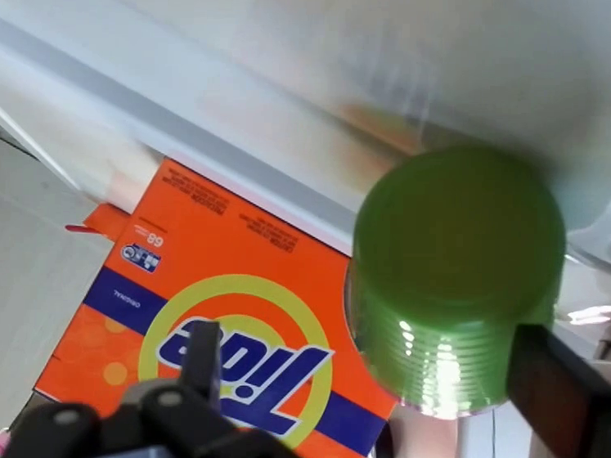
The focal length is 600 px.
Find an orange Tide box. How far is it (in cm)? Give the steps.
Location: (214, 248)
Endpoints: (98, 272), (380, 427)
Size in the image = √((380 - 98)² + (427 - 272)²) = 322 px
Physical size ≈ 22.0 cm
Distance = focal length · physical size / size in the image = 600 · 22.0 / 322 = 41.0 cm
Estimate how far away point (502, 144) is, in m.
0.175
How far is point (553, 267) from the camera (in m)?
0.159
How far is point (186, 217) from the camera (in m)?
0.411
